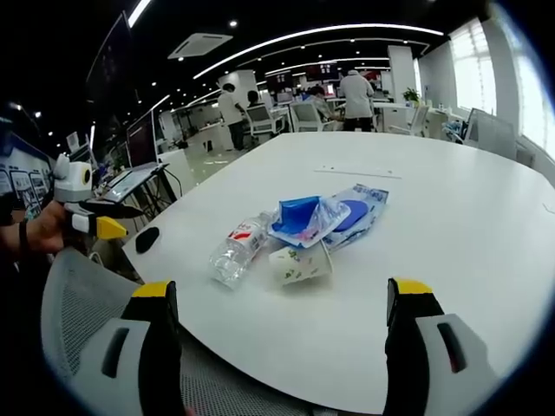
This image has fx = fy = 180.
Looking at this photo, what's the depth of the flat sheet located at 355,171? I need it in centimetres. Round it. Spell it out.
fifty-five centimetres
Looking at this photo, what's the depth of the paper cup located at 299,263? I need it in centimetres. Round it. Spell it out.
twenty-four centimetres
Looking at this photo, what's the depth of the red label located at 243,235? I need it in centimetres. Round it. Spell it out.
thirty-one centimetres
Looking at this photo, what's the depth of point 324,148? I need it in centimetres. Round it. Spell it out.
seventy-eight centimetres
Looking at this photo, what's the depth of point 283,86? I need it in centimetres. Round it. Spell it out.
three hundred six centimetres
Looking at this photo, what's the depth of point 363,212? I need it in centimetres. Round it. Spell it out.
thirty-six centimetres
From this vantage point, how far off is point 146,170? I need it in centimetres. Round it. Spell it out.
sixty-three centimetres
